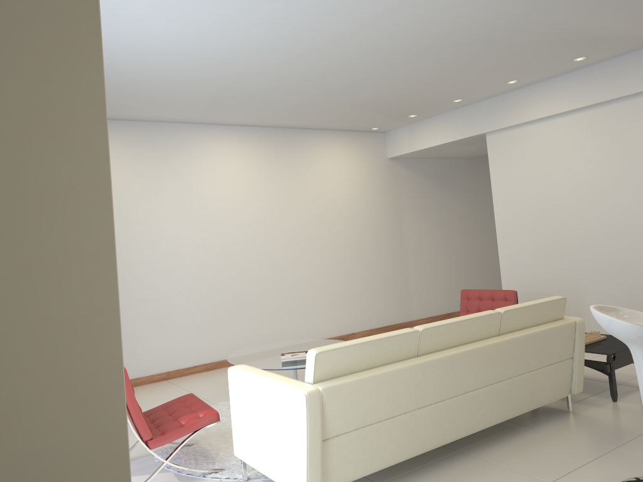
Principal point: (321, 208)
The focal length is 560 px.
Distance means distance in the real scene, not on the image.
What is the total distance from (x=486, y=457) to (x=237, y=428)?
1.64 meters

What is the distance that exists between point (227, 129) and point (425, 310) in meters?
4.40

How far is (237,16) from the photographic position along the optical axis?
13.3ft

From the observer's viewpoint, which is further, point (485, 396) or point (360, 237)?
point (360, 237)

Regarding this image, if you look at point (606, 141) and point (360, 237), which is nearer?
point (606, 141)

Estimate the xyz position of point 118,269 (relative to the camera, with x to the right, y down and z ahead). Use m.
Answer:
(-2.39, 0.72, 6.56)

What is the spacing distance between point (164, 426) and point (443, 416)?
74.1 inches

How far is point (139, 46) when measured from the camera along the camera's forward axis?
4474 mm

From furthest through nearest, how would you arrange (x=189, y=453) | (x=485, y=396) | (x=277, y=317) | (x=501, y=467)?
(x=277, y=317), (x=189, y=453), (x=485, y=396), (x=501, y=467)

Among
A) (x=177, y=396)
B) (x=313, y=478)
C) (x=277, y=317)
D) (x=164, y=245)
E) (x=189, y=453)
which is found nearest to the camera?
(x=313, y=478)

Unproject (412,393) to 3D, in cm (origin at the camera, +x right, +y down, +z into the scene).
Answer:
(55, 111, 332)

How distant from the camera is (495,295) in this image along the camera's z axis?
6.03 m

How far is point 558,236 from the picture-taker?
22.0 ft

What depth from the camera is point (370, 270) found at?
865cm

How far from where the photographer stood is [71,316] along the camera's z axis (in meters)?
0.90

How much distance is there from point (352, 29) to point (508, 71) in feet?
8.10

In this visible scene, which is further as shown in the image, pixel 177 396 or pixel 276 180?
pixel 276 180

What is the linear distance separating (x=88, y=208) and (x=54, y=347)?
23cm

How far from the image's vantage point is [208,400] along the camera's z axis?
566 cm

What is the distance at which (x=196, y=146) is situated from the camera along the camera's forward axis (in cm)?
725

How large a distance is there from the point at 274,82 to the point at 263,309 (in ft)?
10.6

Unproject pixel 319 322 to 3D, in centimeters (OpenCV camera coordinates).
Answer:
(-3, 166, 803)

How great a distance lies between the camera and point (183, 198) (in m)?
7.08
